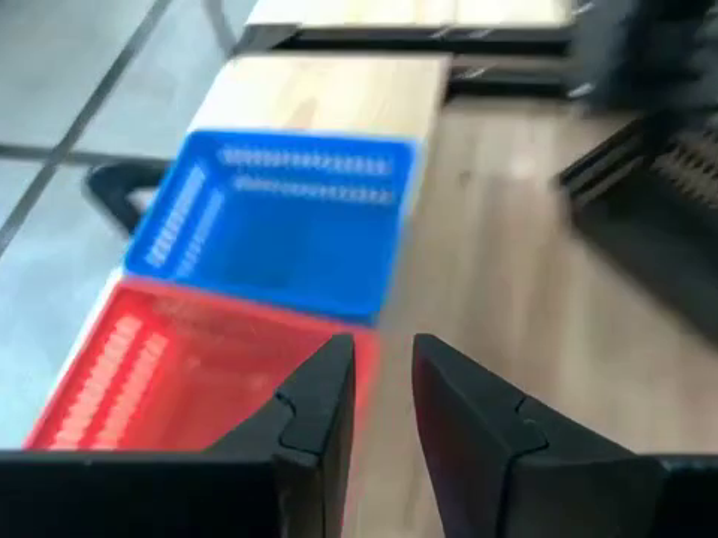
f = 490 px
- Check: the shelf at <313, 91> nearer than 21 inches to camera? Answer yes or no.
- Yes.
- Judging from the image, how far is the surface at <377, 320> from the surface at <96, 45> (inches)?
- 101.0 inches.
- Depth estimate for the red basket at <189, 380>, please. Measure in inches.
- 11.6 inches.
